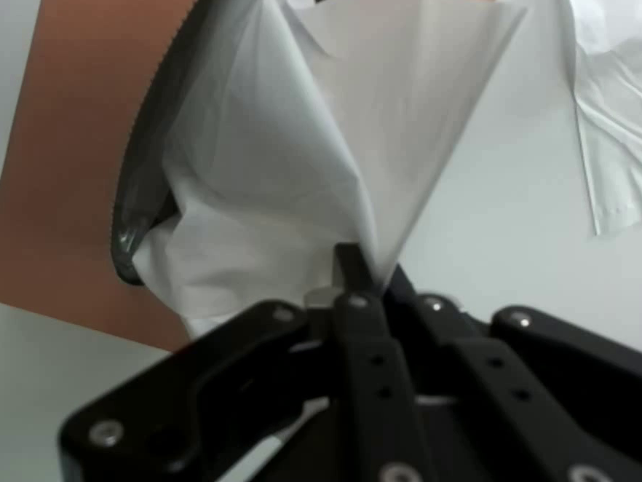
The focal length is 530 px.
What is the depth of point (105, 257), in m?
0.213
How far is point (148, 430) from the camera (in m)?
0.086
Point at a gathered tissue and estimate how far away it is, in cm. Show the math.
Location: (335, 87)
Endpoints: (189, 86), (424, 204)
Span in the image = sqrt((424 - 189)^2 + (204 - 86)^2) = 263 px
Real span ≈ 7.9 cm
Distance = focal length * real span / span in the image = 530 * 7.9 / 263 = 15.9 cm
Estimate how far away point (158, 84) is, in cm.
16.3
